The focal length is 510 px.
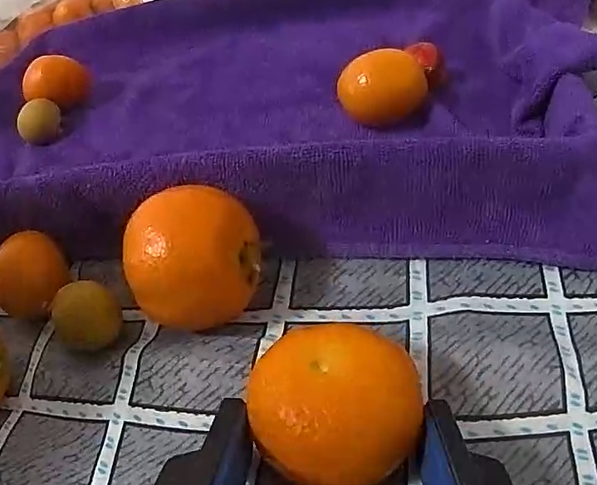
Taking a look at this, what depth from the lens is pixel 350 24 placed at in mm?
293

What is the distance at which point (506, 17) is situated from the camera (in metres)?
0.22

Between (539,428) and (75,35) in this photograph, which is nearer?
(539,428)

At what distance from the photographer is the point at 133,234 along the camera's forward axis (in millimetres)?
142

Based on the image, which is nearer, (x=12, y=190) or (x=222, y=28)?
(x=12, y=190)

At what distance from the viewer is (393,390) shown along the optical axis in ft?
0.34

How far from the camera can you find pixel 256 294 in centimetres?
16.2

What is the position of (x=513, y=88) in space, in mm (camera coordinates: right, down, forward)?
(90, -67, 197)

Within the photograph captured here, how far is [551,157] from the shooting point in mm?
133

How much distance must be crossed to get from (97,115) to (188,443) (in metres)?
0.21

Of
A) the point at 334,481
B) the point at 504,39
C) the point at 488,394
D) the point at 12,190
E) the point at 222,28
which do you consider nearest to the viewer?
the point at 334,481

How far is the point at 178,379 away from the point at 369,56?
0.14 meters

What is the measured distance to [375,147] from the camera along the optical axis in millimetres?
144

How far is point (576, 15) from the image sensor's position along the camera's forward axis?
0.844 feet

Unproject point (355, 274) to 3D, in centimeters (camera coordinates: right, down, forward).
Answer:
(1.8, 1.0, 16.0)

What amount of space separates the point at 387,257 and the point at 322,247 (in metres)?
0.02

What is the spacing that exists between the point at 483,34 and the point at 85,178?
0.20 m

